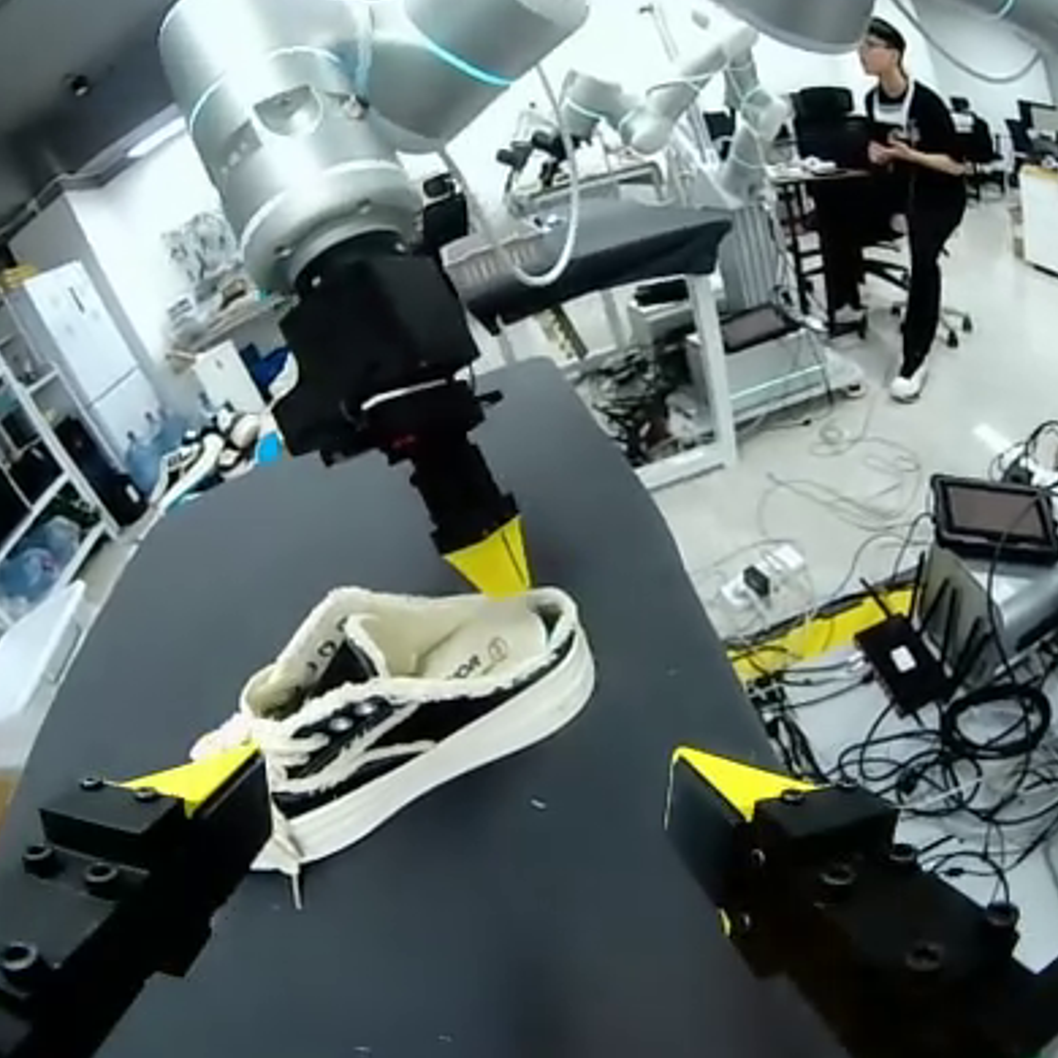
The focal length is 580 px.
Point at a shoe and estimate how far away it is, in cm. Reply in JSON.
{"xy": [397, 693], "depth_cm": 24.7}
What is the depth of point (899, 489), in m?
1.269
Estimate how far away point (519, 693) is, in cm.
29.1
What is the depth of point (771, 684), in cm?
96.4
